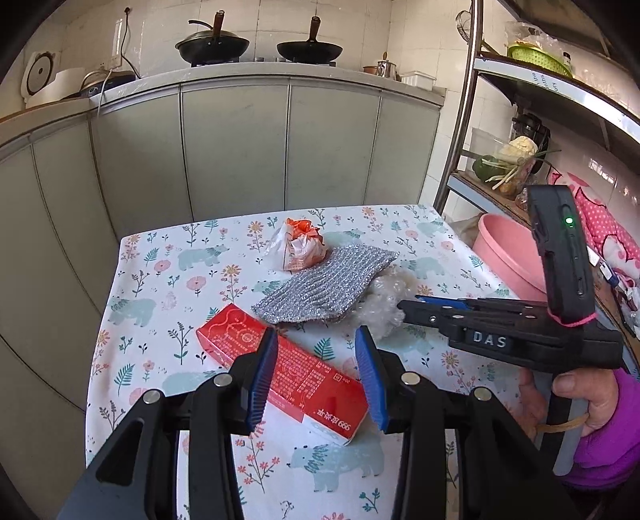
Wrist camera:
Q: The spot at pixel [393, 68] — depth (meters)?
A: Roughly 0.949 meters.
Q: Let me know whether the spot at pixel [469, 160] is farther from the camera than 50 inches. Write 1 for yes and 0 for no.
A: 0
